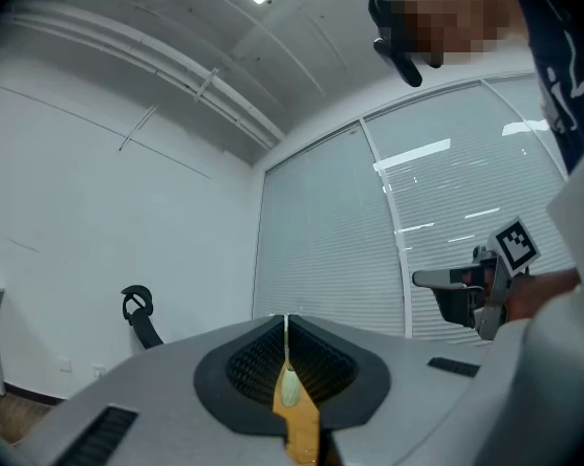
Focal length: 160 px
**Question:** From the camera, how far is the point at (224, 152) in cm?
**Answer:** 165.7

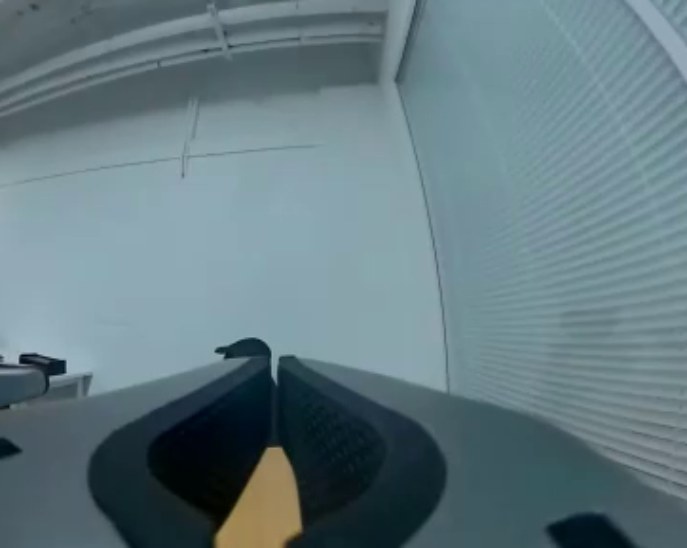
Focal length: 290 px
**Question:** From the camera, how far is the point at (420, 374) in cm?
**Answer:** 143.2

